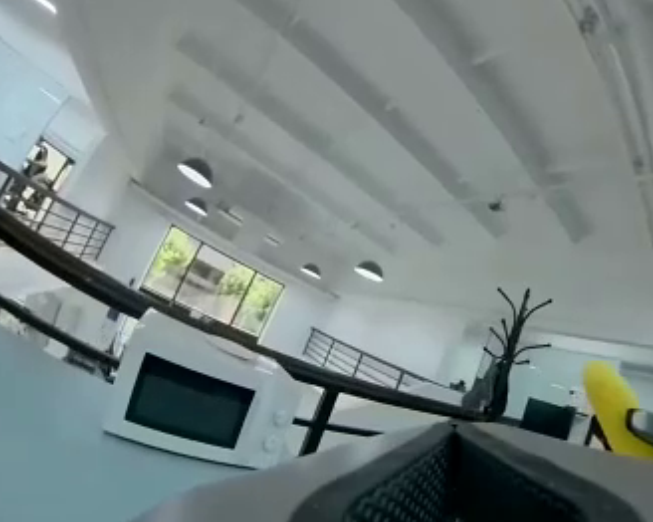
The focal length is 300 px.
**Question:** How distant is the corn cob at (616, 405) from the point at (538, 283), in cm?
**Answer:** 473

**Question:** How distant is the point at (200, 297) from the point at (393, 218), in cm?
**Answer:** 504

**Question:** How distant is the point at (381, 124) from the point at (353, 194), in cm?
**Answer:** 220

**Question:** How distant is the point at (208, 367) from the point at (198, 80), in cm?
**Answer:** 540

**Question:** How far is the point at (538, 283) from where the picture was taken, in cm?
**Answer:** 385

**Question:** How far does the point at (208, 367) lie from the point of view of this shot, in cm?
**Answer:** 71

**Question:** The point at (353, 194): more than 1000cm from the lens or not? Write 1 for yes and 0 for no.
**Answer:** 0

